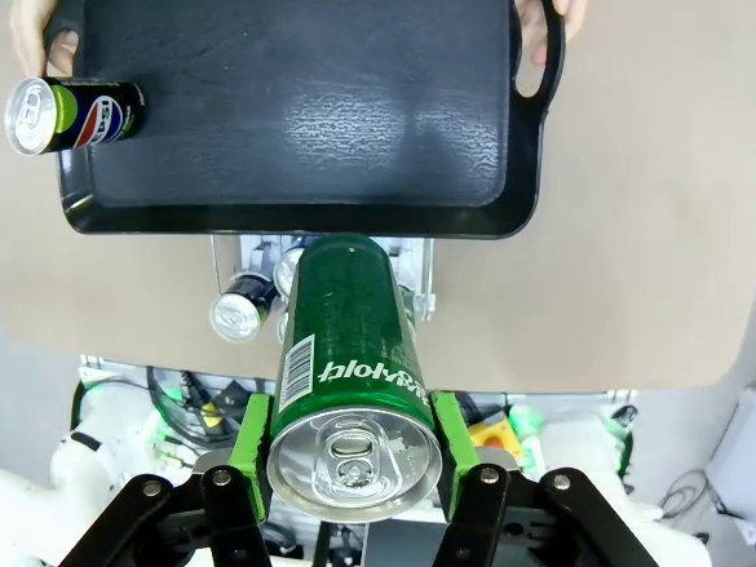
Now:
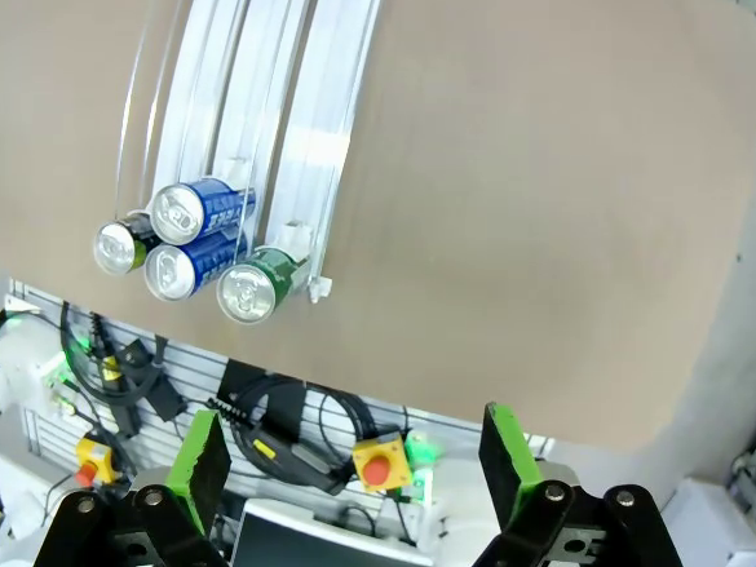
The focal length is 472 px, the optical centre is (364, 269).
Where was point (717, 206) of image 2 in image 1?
[755, 155]
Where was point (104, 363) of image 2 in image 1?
[203, 411]
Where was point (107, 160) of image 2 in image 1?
hidden
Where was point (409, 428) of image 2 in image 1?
[509, 404]
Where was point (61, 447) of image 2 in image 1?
hidden
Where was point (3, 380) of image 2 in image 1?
[108, 455]
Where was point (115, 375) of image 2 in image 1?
[217, 420]
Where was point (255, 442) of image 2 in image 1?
hidden
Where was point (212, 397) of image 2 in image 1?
hidden
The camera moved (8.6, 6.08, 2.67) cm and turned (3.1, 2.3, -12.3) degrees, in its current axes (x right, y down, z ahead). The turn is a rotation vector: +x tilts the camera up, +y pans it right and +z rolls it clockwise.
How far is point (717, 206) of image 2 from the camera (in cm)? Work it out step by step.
Same point in image 1: (755, 155)
Lens distortion: too large to triangulate
Estimated depth ≈ 44.0 cm
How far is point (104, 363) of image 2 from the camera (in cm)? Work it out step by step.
Same point in image 1: (203, 411)
Lens distortion: too large to triangulate
Estimated depth ≈ 73.0 cm
